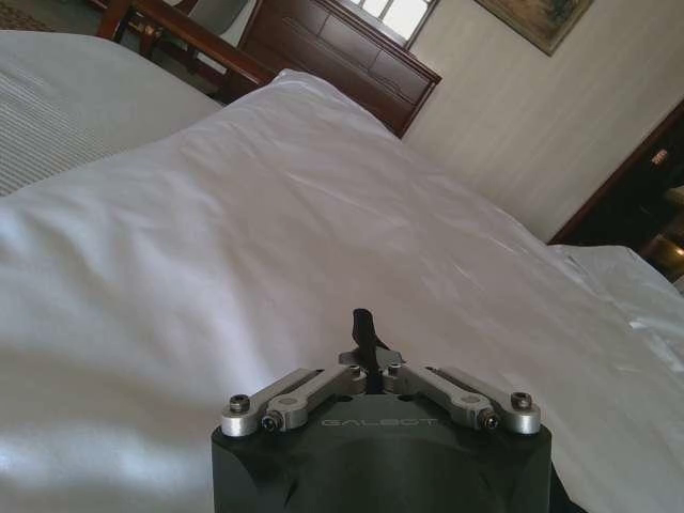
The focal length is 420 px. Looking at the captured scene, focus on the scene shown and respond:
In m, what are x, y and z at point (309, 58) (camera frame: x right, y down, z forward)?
(-0.213, -1.214, 2.495)

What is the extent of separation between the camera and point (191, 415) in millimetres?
192

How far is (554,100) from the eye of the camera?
2936mm

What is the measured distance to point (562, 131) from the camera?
3.02 metres

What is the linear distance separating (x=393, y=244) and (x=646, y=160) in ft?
10.83

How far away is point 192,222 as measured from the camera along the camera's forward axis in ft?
0.98

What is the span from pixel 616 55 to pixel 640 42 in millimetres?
153

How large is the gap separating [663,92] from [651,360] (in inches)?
119.10

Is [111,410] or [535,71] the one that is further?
[535,71]

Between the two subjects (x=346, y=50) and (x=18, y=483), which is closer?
(x=18, y=483)

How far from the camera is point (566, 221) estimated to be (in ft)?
10.85

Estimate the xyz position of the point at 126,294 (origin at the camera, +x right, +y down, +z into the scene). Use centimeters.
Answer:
(-11.5, 1.7, 22.1)

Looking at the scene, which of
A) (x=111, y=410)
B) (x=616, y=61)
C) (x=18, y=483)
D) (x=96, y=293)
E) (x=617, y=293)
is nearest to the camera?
(x=18, y=483)

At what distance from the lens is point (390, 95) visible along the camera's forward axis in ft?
8.41

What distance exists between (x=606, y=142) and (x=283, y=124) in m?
3.14

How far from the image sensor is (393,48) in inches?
96.49

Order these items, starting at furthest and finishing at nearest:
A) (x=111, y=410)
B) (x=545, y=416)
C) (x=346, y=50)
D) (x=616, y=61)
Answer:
(x=616, y=61) → (x=346, y=50) → (x=545, y=416) → (x=111, y=410)

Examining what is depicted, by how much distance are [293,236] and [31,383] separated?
23.3cm

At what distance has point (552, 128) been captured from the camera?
301.8 centimetres

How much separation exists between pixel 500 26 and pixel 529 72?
365 mm

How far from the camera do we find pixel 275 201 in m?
0.42

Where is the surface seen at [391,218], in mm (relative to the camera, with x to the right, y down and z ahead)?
(60, -57, 549)

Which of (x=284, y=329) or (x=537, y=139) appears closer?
(x=284, y=329)
